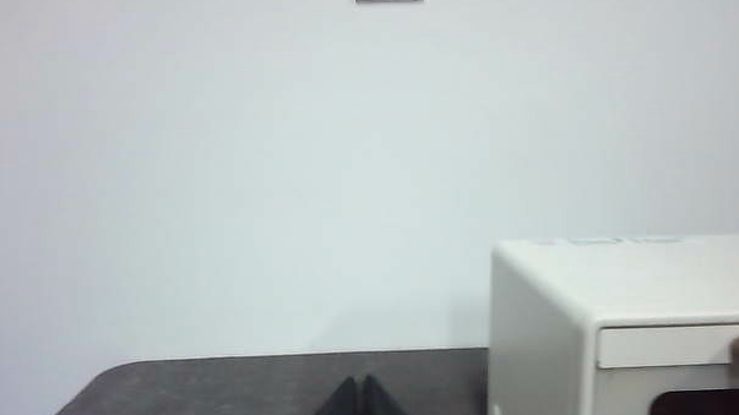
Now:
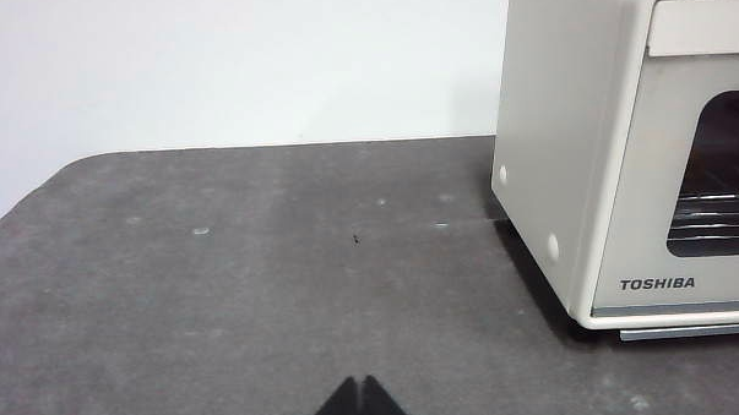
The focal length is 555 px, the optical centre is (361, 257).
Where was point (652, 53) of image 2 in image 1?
[602, 365]
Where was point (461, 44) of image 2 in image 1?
[455, 271]
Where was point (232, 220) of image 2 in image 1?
out of view
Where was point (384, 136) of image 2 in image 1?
[389, 347]
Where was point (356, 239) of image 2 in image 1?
out of view
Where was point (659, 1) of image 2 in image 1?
[602, 330]
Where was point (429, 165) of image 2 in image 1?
[431, 381]
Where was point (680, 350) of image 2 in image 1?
out of view
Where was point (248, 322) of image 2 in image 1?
out of view
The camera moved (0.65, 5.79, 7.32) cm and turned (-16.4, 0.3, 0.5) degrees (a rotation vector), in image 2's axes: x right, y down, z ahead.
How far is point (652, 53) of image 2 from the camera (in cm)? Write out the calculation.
Same point in image 1: (602, 365)
Lens distortion: small
With the camera's turn undone = (602, 365) rotated by (16.4, -0.3, -0.5) degrees = (596, 203)
Disparity in y = 203 − 53 = 150 px
Pixels from centre = 203 − 257 = -54 px
Depth = (focal length × move down − pixels from centre × move ahead) / disparity = (555 × 5.79 − (-54) × 7.32) / 150 = (3213.45 − (-395.28)) / 150 = 3608.73 / 150 = 24.1 cm
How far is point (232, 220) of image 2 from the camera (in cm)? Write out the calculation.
Same point in image 1: out of view, so can't triangulate
Estimated depth ≈ 53.2 cm
